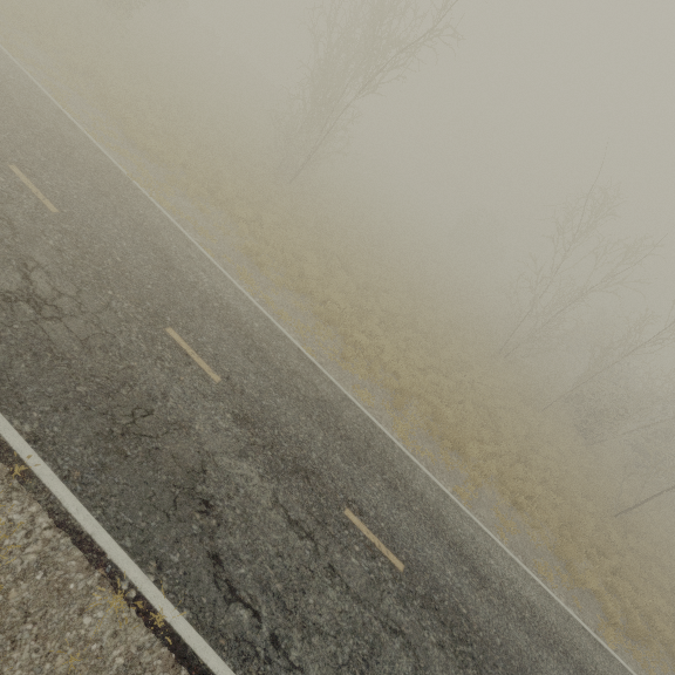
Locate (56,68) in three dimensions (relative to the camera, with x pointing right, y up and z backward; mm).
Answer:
(-11351, 10891, -15459)

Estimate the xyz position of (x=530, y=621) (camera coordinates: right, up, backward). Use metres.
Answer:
(4.93, -7.25, -9.43)

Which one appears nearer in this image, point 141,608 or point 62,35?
point 141,608

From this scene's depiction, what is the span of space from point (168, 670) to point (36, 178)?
36.6ft

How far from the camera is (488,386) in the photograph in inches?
764

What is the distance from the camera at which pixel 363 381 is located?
13097mm

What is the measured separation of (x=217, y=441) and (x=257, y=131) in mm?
25773

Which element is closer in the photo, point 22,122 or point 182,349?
point 182,349

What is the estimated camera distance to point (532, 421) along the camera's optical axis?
21027 millimetres

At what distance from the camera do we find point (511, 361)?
26054 millimetres

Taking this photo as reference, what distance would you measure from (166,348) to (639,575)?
19.9 metres

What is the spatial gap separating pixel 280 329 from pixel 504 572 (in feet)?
30.9

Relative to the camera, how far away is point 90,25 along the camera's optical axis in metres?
20.4

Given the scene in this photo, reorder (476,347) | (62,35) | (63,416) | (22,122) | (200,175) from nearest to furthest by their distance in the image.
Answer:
(63,416), (22,122), (200,175), (62,35), (476,347)

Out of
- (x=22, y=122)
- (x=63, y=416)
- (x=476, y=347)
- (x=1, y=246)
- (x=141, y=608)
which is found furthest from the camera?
(x=476, y=347)

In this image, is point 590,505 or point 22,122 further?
point 590,505

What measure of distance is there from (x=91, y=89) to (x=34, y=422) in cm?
1602

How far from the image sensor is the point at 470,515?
11.2 meters

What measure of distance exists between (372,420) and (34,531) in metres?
8.22

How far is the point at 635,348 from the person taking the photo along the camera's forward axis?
19.5m

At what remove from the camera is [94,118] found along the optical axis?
47.0ft

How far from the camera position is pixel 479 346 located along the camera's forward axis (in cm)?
2469
